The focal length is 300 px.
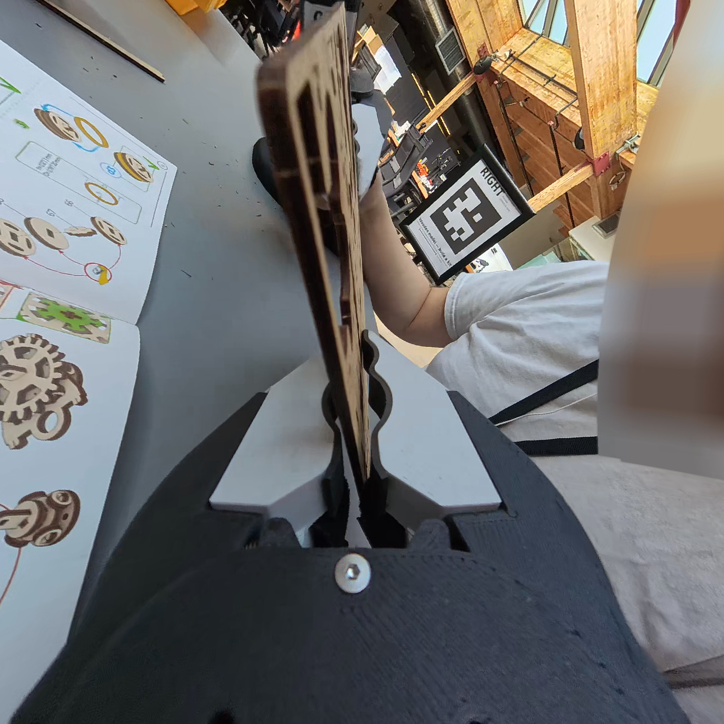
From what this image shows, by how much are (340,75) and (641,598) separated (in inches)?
13.70

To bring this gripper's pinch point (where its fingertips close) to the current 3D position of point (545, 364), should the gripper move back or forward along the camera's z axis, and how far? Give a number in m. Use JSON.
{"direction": "forward", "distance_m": 0.167}

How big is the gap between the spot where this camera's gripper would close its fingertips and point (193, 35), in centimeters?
49.0

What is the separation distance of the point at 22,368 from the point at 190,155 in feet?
0.77

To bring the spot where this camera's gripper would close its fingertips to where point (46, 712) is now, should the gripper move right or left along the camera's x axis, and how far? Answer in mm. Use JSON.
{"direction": "left", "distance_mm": 42}

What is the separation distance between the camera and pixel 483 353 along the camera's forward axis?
0.36m

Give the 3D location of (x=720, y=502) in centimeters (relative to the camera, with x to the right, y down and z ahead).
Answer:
(25.7, 10.1, 21.7)

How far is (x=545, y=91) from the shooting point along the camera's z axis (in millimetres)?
4911

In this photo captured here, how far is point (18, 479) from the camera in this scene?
8.6 centimetres

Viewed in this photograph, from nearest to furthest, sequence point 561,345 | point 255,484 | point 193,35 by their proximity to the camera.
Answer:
point 255,484 → point 561,345 → point 193,35

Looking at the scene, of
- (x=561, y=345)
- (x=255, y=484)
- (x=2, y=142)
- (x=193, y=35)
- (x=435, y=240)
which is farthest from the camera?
(x=435, y=240)

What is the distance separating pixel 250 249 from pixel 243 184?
0.300 ft

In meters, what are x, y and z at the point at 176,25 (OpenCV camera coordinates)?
(-0.213, -0.386, 0.348)

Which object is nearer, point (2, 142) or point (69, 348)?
point (69, 348)

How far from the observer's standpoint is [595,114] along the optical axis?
3845 millimetres

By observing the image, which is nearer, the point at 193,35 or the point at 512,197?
the point at 193,35

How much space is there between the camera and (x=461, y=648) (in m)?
0.04

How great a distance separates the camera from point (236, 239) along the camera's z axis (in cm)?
24.6

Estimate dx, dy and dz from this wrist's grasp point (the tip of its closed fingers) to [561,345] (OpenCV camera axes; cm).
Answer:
(20.6, -0.2, 16.0)

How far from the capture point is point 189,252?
0.650ft

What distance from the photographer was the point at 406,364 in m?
0.11

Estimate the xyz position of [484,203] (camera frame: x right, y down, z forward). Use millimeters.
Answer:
(345, -444, 854)

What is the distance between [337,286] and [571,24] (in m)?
5.12

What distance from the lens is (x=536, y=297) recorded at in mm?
367

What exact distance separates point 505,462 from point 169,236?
0.727 feet

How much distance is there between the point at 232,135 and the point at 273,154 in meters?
0.38

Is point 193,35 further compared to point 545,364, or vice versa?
point 193,35
